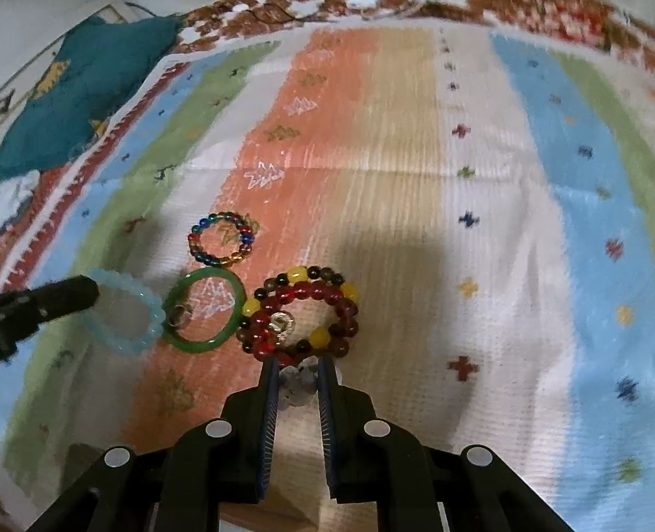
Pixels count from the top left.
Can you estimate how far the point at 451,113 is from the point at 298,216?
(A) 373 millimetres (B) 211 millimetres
B
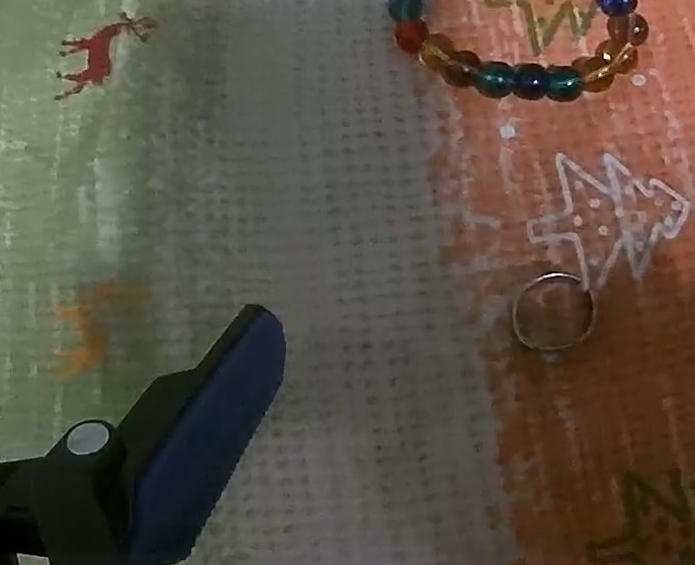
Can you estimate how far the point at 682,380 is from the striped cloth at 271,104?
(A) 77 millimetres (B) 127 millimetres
B
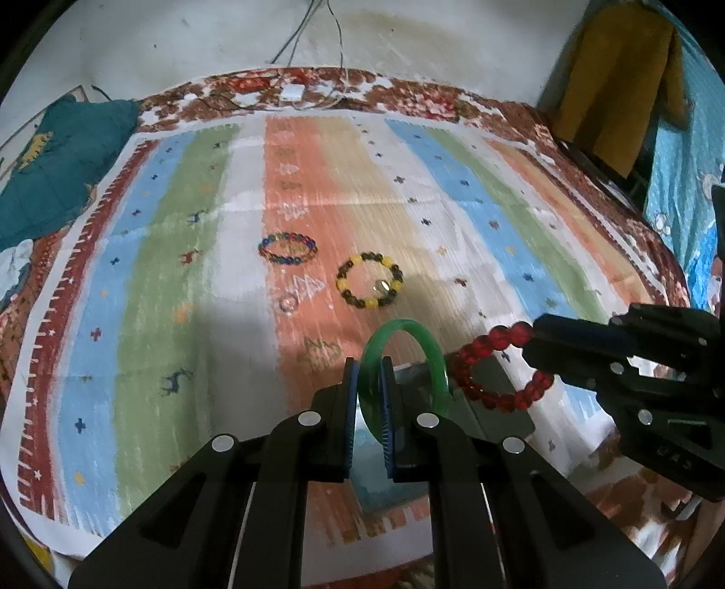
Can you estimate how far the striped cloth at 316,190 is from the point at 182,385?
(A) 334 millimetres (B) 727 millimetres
A
